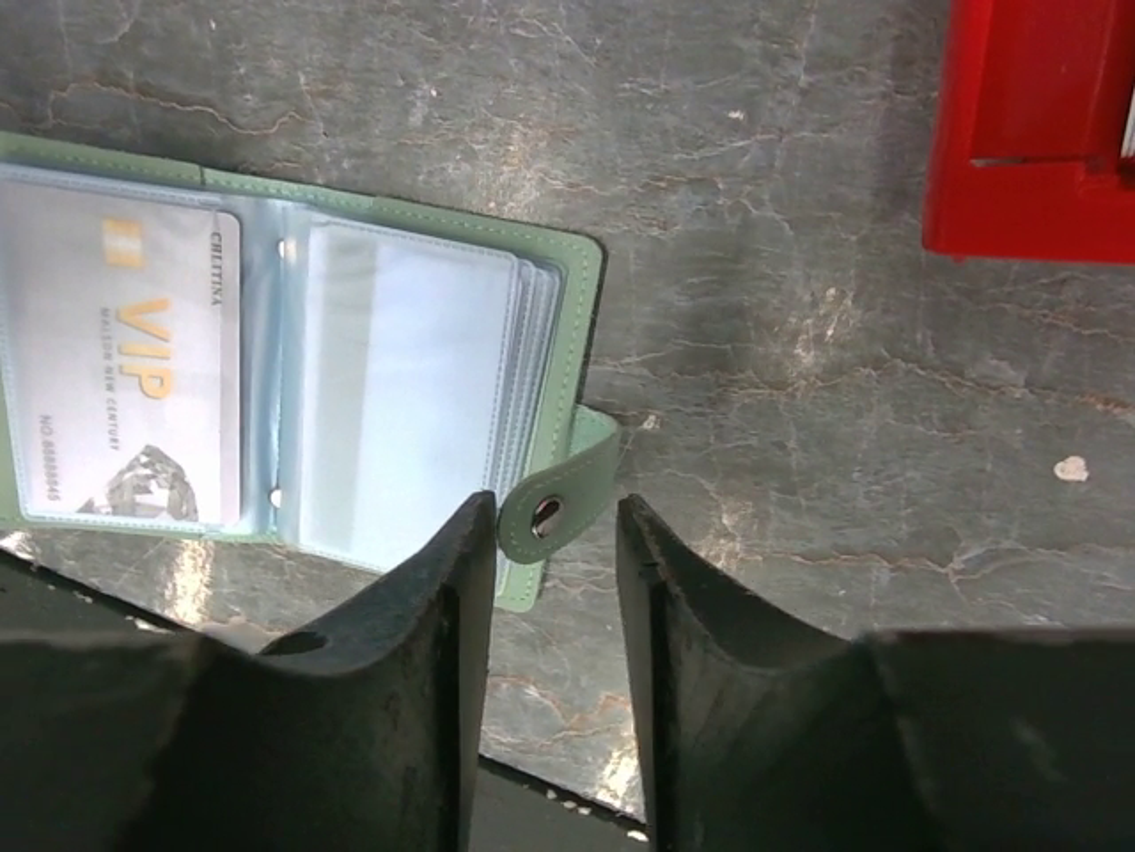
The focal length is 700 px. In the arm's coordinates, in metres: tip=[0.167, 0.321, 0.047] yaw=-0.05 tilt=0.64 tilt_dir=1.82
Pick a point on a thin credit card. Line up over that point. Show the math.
Thin credit card: at (119, 288)
Where the gripper would land: (559, 502)
Error right in the picture ≈ -0.114 m
Error up in the picture ≈ 0.044 m
Picture right, in the arm's axes = (cos(yaw), sin(yaw)) = (cos(-0.05), sin(-0.05)) = (0.999, -0.050)
Picture up, in the arm's axes = (-sin(yaw), cos(yaw)) = (0.050, 0.999)
Move = error right · picture right + error up · picture up = -0.114 · (0.999, -0.050) + 0.044 · (0.050, 0.999) = (-0.112, 0.050) m
New position = tip + move = (0.167, 0.321) + (-0.112, 0.050) = (0.055, 0.371) m
Length of the move = √((-0.112)² + 0.050²) = 0.123 m
Lined up already (within 0.02 m)? 0.123 ≥ 0.02, so no
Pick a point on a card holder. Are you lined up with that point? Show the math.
Card holder: at (412, 336)
Where the gripper would land: (559, 502)
Error right in the picture ≈ -0.042 m
Error up in the picture ≈ 0.032 m
Picture right, in the arm's axes = (cos(yaw), sin(yaw)) = (cos(-0.05), sin(-0.05)) = (0.999, -0.050)
Picture up, in the arm's axes = (-sin(yaw), cos(yaw)) = (0.050, 0.999)
Move = error right · picture right + error up · picture up = -0.042 · (0.999, -0.050) + 0.032 · (0.050, 0.999) = (-0.040, 0.034) m
New position = tip + move = (0.167, 0.321) + (-0.040, 0.034) = (0.127, 0.355) m
Length of the move = √((-0.040)² + 0.034²) = 0.052 m
Lined up (within 0.02 m)? 0.052 ≥ 0.02, so no
